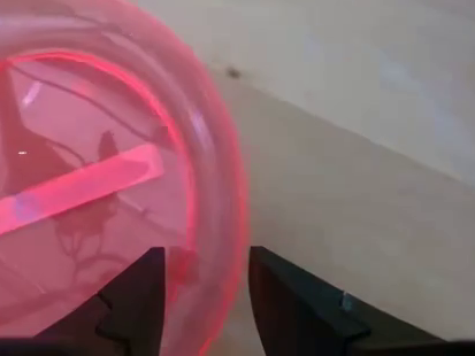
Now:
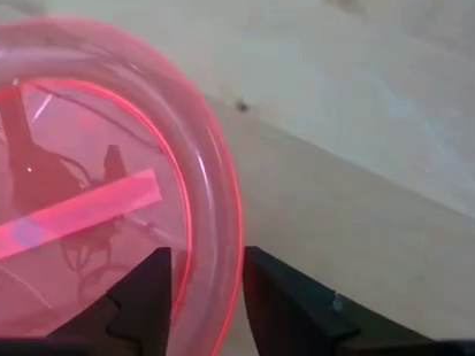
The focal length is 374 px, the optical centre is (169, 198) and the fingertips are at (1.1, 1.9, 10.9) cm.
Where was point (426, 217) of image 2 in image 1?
[423, 185]
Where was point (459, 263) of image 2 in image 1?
[456, 231]
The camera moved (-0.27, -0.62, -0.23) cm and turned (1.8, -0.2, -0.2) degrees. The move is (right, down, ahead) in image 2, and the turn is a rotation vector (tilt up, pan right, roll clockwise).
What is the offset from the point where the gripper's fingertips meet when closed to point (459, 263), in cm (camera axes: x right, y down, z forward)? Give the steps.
In image 1: (456, 231)
Lens distortion: small
Corrected for the turn = (456, 231) rotated by (-1.8, 0.2, 0.2) degrees = (459, 244)
Shift in y = 244 - 263 = -19 px
Pixels from centre = 244 - 198 = 46 px
Depth = (focal length · move down - pixels from centre · move ahead) / shift = (374 · (-0.62) - 46 · (-0.23)) / (-19) = (-231.88 - (-10.58)) / (-19) = -221.3 / (-19) = 11.6 cm
Right of the camera = (x - centre x) · depth / focal length = (459 - 169) · 11.6 / 374 = 9.0 cm
Down from the camera = (y - centre y) · depth / focal length = (263 - 198) · 11.6 / 374 = 2.0 cm
From the fingertips = (right, down, depth) - fingertips = (9.0, 2.0, 11.6) - (1.1, 1.9, 10.9) = (7.9, 0.1, 0.7) cm
Between the fingers? no
